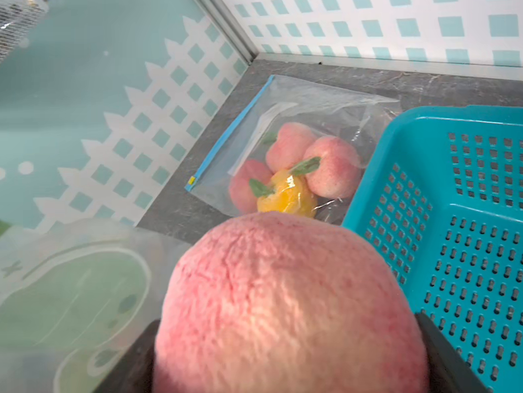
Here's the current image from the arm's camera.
**Question:** The gripper needs to line up with the red peach near (333, 181); what side-to-side move does that take?
(A) left 58 mm (B) right 58 mm
**Answer:** (B)

**Question:** my fingertips and the basket near (500, 198): how far apart?
(A) 319 mm (B) 204 mm
**Answer:** (A)

**Question:** In the direction the gripper is pointing, how far off is the red peach near (333, 181)?
(A) 1294 mm (B) 327 mm (C) 650 mm
**Answer:** (B)

